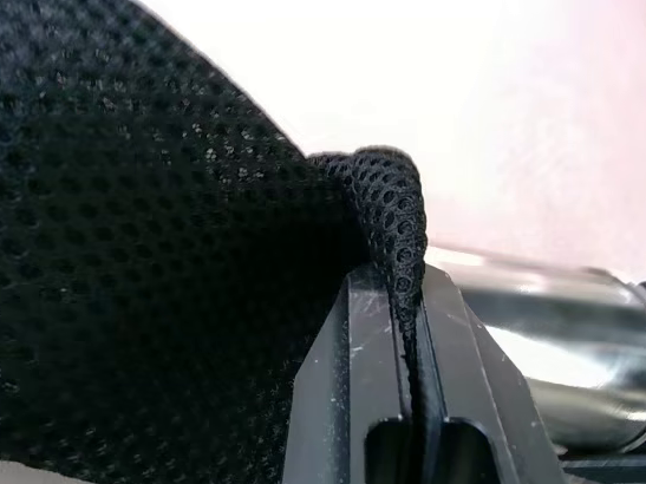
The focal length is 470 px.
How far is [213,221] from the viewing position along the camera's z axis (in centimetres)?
8.1

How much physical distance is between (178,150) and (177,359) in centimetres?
3.5

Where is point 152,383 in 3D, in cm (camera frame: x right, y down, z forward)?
(-2.8, 2.3, 7.7)

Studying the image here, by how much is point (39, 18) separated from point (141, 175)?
0.085ft

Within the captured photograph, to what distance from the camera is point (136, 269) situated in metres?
0.074

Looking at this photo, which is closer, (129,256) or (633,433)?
(129,256)

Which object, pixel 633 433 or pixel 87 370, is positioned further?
pixel 633 433

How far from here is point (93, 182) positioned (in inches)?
2.76

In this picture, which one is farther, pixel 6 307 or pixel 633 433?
pixel 633 433

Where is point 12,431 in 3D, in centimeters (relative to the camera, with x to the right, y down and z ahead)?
(-4.3, 2.7, 6.6)

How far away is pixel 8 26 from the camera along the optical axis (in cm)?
6.7

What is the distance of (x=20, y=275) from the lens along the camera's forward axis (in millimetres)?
66

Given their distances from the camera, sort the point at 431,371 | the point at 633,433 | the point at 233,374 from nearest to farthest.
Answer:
the point at 431,371 → the point at 233,374 → the point at 633,433

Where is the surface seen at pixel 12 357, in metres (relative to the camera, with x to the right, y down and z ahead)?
(-0.043, 0.016, 0.065)

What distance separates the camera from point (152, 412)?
76mm

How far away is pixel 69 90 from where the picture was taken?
69mm

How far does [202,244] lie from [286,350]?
0.028m

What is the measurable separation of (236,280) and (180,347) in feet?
0.050

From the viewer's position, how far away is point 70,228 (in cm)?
6.8

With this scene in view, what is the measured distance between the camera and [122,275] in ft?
0.238

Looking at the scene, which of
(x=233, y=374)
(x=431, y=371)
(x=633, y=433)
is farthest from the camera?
(x=633, y=433)

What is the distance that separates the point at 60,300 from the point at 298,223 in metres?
0.042

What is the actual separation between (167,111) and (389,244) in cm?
4.2
